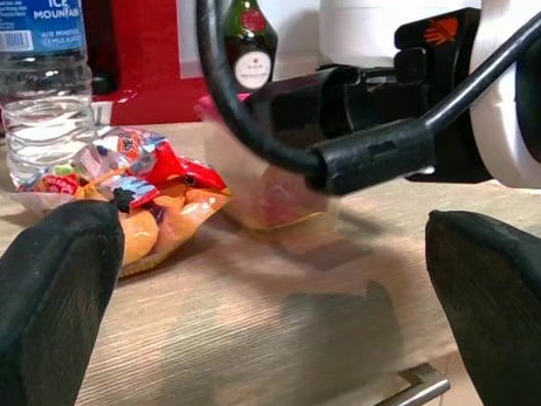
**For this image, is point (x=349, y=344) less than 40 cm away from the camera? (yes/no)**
Yes.

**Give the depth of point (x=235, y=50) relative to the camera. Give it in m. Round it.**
Roughly 0.67 m from the viewpoint.

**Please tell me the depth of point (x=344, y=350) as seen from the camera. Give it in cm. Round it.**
Approximately 24 cm.

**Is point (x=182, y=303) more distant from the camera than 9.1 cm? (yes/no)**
Yes.

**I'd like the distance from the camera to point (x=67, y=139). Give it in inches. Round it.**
Point (x=67, y=139) sits about 12 in away.

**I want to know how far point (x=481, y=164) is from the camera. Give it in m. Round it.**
About 0.16 m from the camera.

